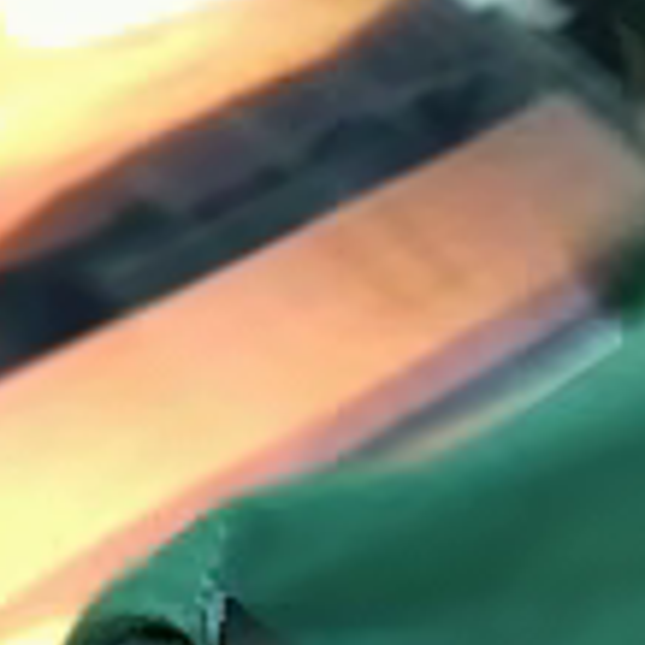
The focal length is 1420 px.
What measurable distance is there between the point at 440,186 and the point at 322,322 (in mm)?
180

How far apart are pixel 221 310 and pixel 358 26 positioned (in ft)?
1.099

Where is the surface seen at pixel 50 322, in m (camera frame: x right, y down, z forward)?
(-0.154, 0.000, 0.802)

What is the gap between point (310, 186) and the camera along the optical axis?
0.968m

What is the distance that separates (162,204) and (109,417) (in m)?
0.177

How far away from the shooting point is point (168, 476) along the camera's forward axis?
0.768 m

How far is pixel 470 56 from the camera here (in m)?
1.139

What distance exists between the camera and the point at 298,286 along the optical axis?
904 millimetres

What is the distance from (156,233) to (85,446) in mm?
173

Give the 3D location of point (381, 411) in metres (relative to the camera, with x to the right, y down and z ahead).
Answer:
(0.035, 0.054, 0.863)

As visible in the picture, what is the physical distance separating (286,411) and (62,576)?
0.612 feet

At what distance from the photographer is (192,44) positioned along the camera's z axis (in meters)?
1.012

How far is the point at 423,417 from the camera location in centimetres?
87.3

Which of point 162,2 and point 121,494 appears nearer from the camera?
point 121,494

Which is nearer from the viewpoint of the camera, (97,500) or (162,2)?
(97,500)

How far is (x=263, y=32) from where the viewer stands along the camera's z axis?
3.465 feet

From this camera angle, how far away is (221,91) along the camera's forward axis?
0.994 m

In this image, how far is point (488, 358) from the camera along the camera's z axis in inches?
36.56

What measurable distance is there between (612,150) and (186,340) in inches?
17.48

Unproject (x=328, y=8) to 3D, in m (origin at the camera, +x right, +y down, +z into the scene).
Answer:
(0.003, -0.237, 1.105)
